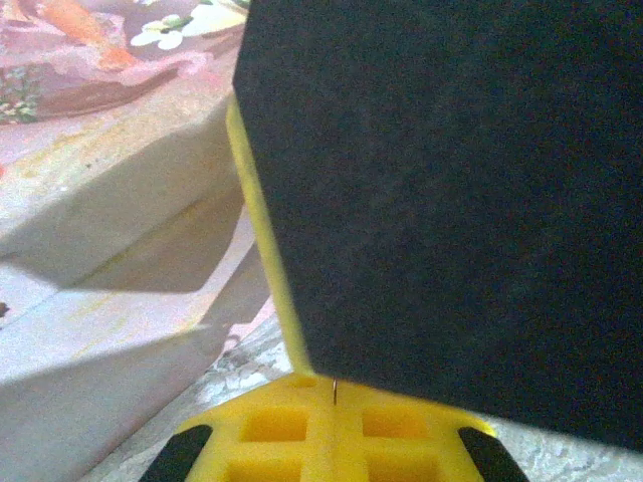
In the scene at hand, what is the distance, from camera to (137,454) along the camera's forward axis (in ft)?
0.389

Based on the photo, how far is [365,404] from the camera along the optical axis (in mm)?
72

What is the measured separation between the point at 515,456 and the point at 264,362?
0.078m

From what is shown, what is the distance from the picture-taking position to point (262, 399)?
7.4 cm

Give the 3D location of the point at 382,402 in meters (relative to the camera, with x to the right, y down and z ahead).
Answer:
(0.012, 0.030, 0.073)

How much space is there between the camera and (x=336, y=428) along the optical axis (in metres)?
0.065

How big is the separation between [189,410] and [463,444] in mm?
92

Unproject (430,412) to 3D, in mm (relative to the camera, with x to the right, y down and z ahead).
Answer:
(20, 30, 69)

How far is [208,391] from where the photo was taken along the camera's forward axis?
12.6 centimetres

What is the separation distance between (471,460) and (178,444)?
4.4 centimetres

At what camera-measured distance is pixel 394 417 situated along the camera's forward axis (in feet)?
0.234

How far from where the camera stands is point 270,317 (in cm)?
13.6

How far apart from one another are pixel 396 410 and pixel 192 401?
7.9cm

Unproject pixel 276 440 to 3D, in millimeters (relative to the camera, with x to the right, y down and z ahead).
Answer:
(-8, 37, 73)

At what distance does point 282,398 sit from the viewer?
0.245 feet

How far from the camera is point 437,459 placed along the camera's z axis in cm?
5.7

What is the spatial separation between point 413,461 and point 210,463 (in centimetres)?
3.0

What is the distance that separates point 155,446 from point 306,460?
3.35 inches
